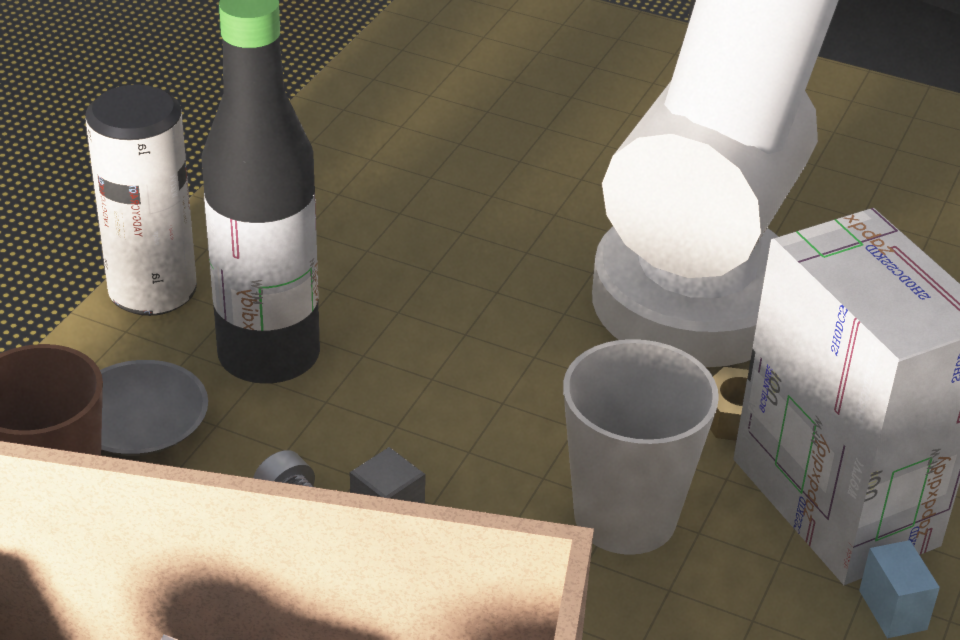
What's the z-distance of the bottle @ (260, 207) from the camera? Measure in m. approx. 0.946 m
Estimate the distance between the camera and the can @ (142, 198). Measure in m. approx. 1.009 m
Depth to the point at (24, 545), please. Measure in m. approx. 0.768 m
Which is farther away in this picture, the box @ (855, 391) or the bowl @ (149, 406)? the bowl
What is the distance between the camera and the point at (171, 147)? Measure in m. approx. 1.000 m
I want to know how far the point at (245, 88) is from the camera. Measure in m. approx. 0.915 m
